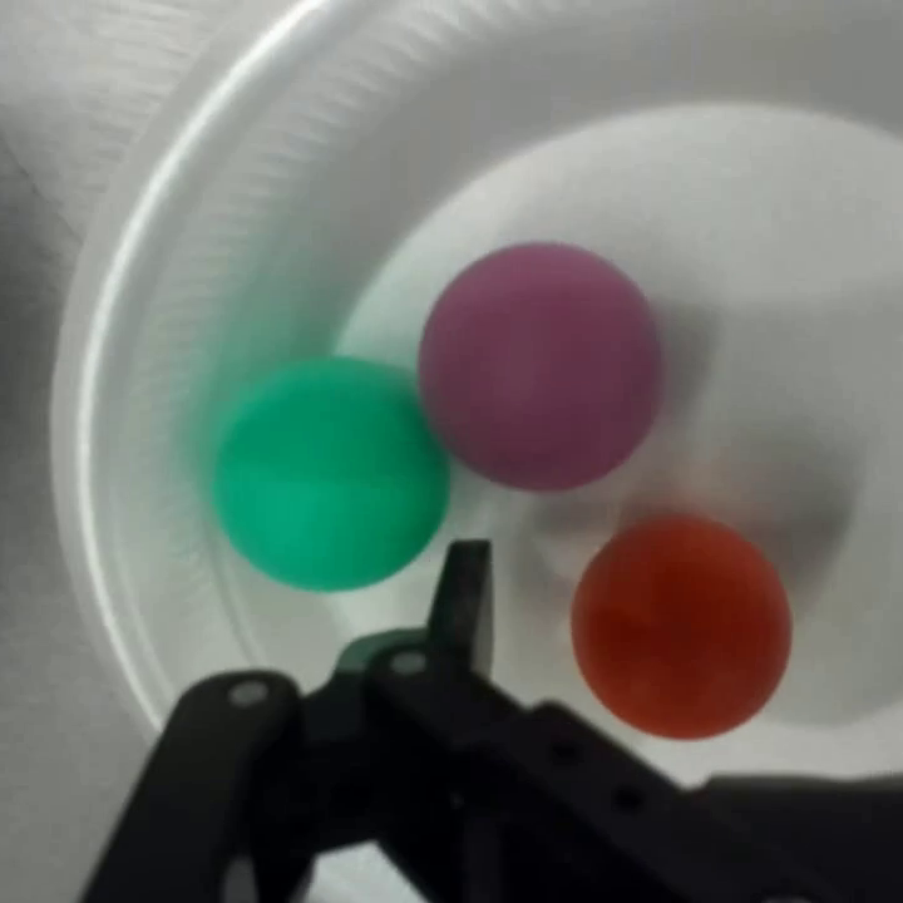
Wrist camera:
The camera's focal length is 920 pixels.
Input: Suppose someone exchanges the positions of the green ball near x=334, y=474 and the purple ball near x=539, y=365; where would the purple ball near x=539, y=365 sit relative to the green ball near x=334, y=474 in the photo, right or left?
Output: left
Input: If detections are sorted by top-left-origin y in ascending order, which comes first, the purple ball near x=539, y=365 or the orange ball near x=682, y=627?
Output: the purple ball
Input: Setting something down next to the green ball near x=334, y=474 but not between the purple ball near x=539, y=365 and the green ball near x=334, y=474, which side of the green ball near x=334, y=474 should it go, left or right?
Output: left
